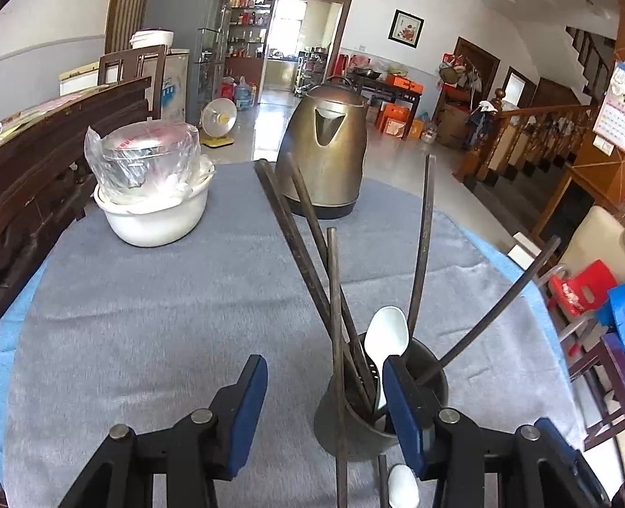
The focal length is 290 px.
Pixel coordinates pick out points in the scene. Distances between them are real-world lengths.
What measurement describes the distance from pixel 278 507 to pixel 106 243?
0.406 m

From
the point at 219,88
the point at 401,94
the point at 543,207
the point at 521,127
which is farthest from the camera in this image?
the point at 401,94

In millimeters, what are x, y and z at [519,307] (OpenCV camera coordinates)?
(346, 79, 380)

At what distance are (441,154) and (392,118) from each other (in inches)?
33.56

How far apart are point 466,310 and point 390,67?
4.527 meters

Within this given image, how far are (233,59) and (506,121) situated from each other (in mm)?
3568

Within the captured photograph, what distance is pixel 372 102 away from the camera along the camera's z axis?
12.283 ft

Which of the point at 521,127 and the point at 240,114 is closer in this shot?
the point at 521,127

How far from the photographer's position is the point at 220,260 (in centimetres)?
36.4

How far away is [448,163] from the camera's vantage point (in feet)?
10.894

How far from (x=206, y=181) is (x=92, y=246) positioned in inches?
8.10

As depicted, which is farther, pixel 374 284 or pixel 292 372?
pixel 374 284

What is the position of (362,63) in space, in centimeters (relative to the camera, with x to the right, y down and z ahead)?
(70.0, -285.5, 351.6)

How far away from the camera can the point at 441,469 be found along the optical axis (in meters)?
0.054

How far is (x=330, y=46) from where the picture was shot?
354.0cm

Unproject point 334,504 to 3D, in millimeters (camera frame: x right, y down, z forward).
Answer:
(16, 201, 166)

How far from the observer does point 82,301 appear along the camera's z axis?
267 millimetres

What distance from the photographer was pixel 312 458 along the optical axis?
197 mm

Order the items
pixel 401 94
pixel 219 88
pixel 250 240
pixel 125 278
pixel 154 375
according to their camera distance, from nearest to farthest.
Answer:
pixel 154 375
pixel 125 278
pixel 250 240
pixel 219 88
pixel 401 94

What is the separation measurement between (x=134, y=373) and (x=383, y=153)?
310.5 cm

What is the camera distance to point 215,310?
30.2cm

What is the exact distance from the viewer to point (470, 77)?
3.679 metres

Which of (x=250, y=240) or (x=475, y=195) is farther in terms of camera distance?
(x=475, y=195)
